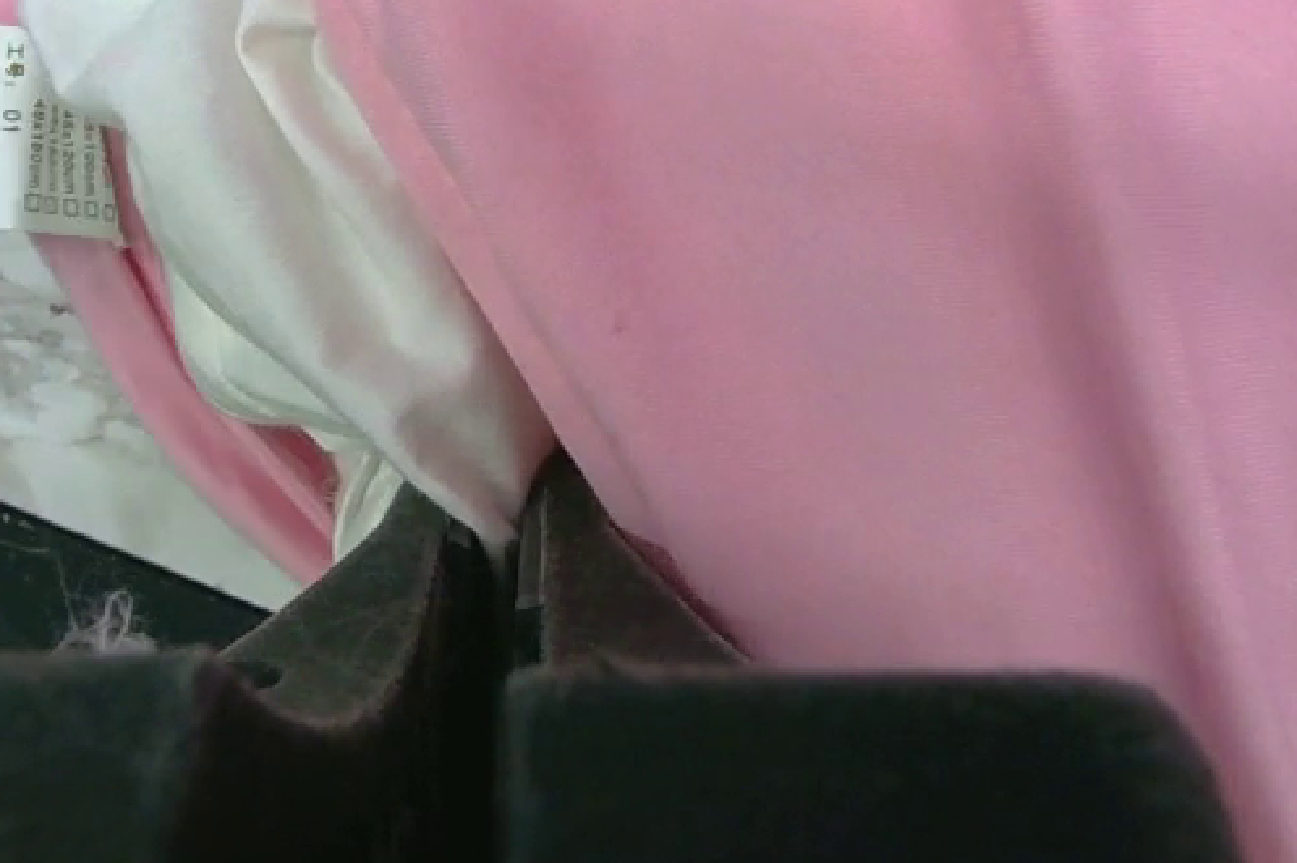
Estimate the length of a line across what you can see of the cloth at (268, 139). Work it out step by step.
True span ≈ 2.6 cm
Edges: (140, 202), (351, 99)
Span in the image = sqrt((351 - 140)^2 + (202 - 99)^2) = 235 px
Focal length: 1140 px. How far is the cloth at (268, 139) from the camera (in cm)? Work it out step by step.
Depth = focal length * true span / span in the image = 1140 * 2.6 / 235 = 12.6 cm
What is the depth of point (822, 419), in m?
0.114
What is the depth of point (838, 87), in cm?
11.1
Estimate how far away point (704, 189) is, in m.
0.112
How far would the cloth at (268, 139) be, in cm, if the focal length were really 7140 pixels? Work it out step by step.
Depth = focal length * true span / span in the image = 7140 * 2.6 / 235 = 79.0 cm
